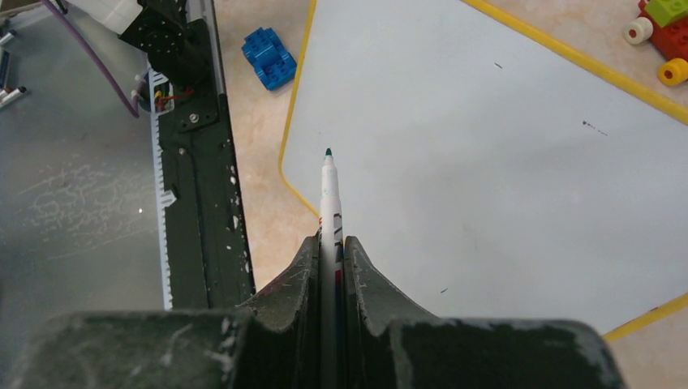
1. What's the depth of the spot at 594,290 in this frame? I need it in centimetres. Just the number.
24.1
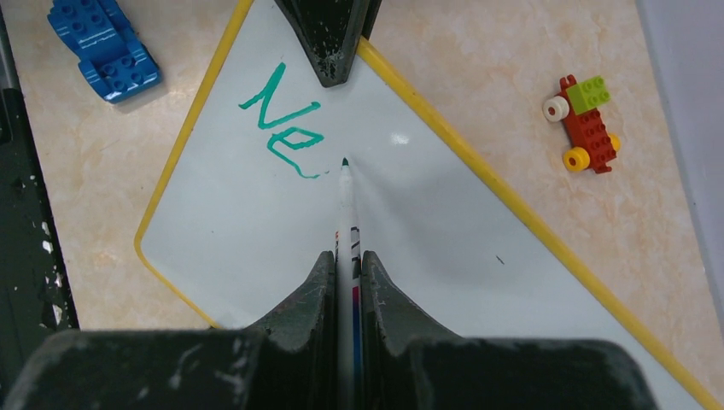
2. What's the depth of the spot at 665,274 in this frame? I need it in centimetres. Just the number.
46.4
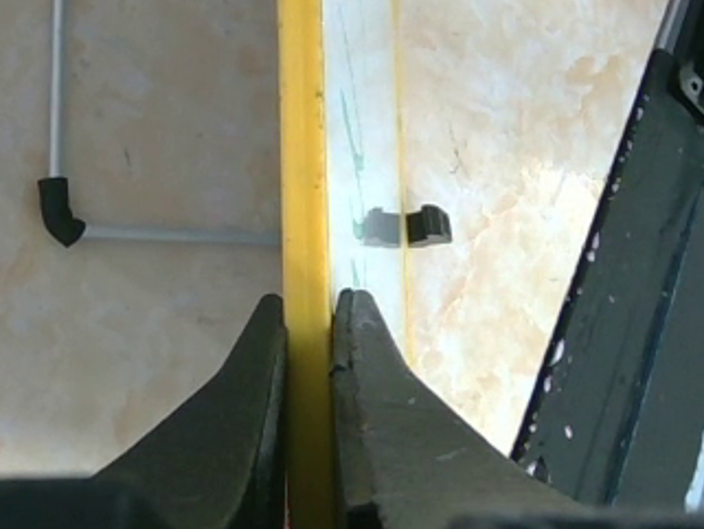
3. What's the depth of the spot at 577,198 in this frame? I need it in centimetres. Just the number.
51.4
